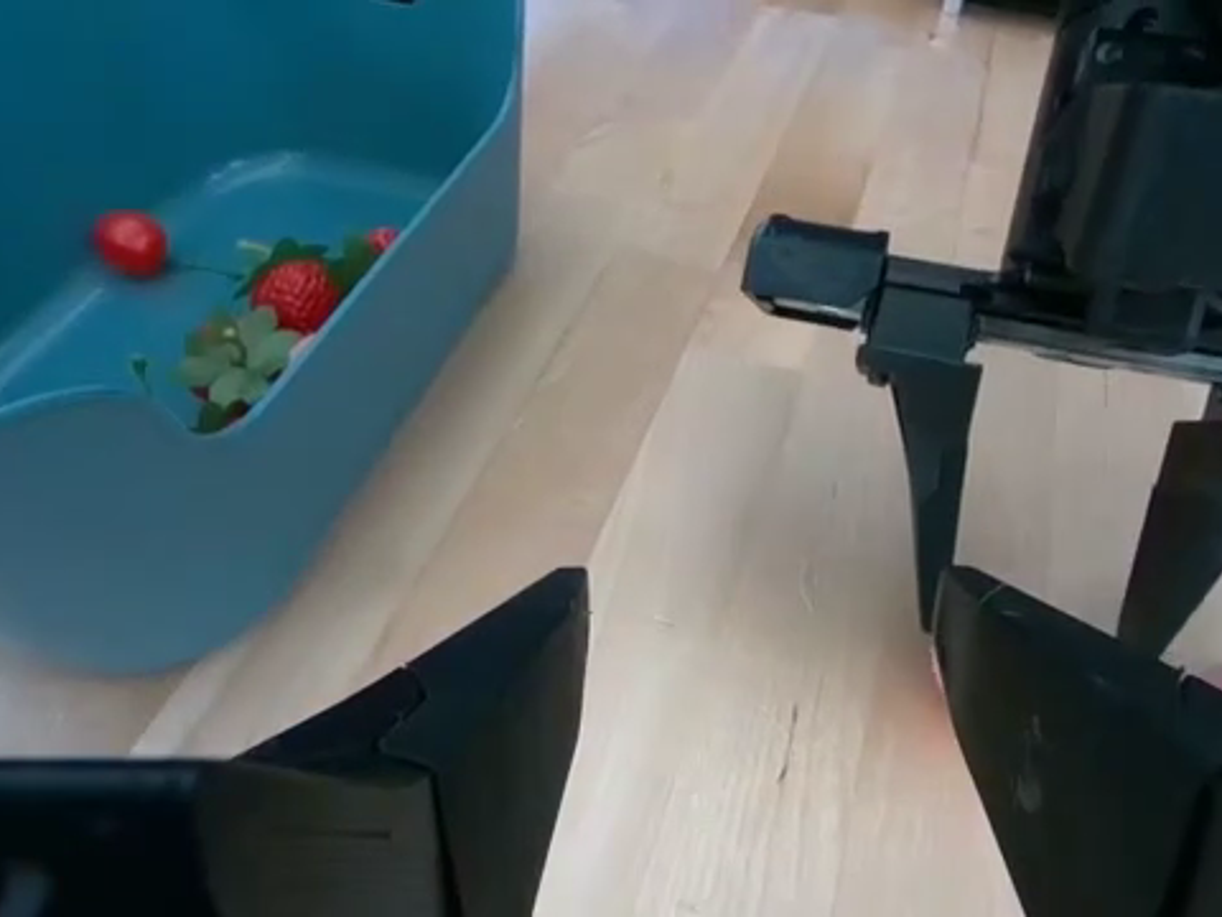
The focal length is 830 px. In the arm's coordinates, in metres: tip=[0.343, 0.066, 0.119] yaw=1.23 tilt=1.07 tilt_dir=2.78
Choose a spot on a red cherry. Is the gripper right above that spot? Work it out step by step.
Red cherry: pixel (128, 233)
Where the gripper would land: (701, 880)
Offset right in the picture ~ -0.224 m
Offset up in the picture ~ 0.223 m
Picture right, in the arm's axes = (cos(yaw), sin(yaw)) = (cos(1.23), sin(1.23)) = (0.334, 0.942)
Picture up, in the arm's axes = (-sin(yaw), cos(yaw)) = (-0.942, 0.334)
Move = offset right * picture right + offset up * picture up = -0.224 * (0.334, 0.942) + 0.223 * (-0.942, 0.334) = (-0.285, -0.137) m
Target = tip + move = (0.343, 0.066) + (-0.285, -0.137) = (0.058, -0.071) m
Distance to move = sqrt((-0.285)**2 + (-0.137)**2) = 0.316 m
Lined up (within 0.02 m)? 0.316 >= 0.02, so no
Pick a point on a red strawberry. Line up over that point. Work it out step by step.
Red strawberry: pixel (299, 291)
Where the gripper would land: (701, 880)
Offset right in the picture ~ -0.144 m
Offset up in the picture ~ 0.181 m
Picture right, in the arm's axes = (cos(yaw), sin(yaw)) = (cos(1.23), sin(1.23)) = (0.334, 0.942)
Picture up, in the arm's axes = (-sin(yaw), cos(yaw)) = (-0.942, 0.334)
Move = offset right * picture right + offset up * picture up = -0.144 * (0.334, 0.942) + 0.181 * (-0.942, 0.334) = (-0.219, -0.075) m
Target = tip + move = (0.343, 0.066) + (-0.219, -0.075) = (0.124, -0.009) m
Distance to move = sqrt((-0.219)**2 + (-0.075)**2) = 0.231 m
Lined up to begin with (within 0.02 m)? 0.231 >= 0.02, so no
